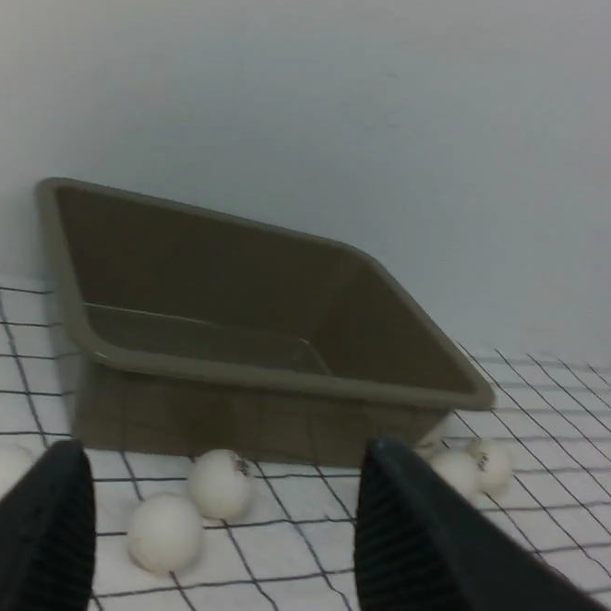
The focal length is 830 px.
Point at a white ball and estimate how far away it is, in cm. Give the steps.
Pixel: (166, 520)
Edges: (165, 493), (165, 571)
Size in pixels = 571 - 493 = 78 px
Physical size ≈ 3.9 cm
Distance = focal length × physical size / size in pixels = 830 × 3.9 / 78 = 41.5 cm
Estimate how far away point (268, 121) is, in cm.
65.0
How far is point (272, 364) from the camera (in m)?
0.682
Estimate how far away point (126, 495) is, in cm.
48.3
